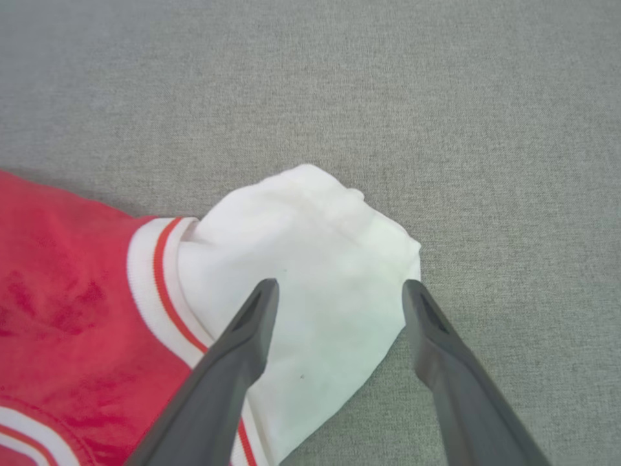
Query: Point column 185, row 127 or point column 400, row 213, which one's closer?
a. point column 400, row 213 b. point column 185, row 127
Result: a. point column 400, row 213
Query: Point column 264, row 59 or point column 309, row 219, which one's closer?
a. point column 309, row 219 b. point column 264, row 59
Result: a. point column 309, row 219
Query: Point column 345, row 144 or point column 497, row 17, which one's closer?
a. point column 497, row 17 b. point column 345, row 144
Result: b. point column 345, row 144
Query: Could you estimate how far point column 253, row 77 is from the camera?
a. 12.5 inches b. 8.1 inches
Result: b. 8.1 inches
